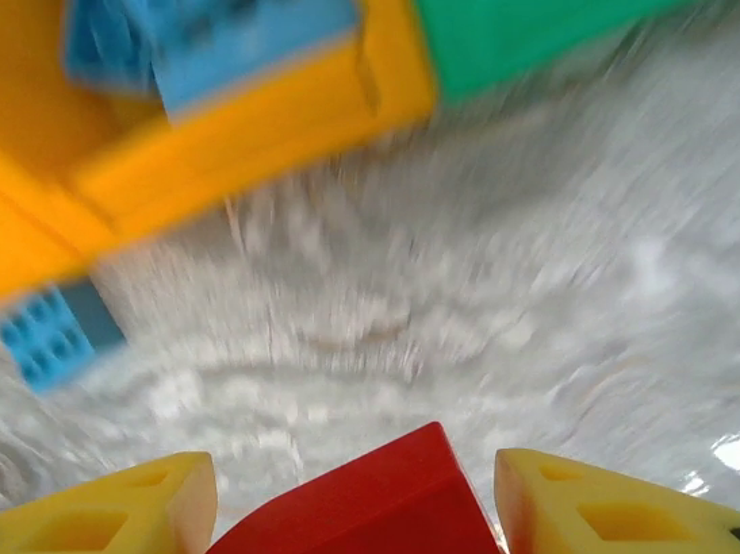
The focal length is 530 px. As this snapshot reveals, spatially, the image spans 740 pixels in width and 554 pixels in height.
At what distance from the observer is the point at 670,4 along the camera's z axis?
13.4cm

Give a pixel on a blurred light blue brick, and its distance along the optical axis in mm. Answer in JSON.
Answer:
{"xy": [57, 338], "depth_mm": 182}

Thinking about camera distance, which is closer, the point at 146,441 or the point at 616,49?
the point at 616,49

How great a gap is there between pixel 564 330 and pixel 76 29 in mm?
184

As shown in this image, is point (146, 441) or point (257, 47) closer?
point (257, 47)

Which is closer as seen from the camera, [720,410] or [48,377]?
[720,410]

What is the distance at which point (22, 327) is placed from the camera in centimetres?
18.5

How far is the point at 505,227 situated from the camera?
0.566 ft

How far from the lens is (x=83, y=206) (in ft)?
0.49

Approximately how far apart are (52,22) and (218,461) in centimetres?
16.4

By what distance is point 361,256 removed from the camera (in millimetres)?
182

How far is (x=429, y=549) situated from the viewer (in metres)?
0.08

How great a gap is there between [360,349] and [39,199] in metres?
0.11

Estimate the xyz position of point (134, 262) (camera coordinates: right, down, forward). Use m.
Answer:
(-0.090, -0.005, 0.198)

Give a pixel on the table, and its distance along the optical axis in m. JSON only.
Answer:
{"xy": [456, 303], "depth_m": 0.177}

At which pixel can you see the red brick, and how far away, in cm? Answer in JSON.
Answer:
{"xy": [361, 533], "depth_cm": 7.7}

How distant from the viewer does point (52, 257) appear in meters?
0.16

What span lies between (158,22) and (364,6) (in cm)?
6.6

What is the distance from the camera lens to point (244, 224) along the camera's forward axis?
189 millimetres

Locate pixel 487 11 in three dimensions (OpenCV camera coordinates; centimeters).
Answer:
(2.8, -6.3, 12.5)
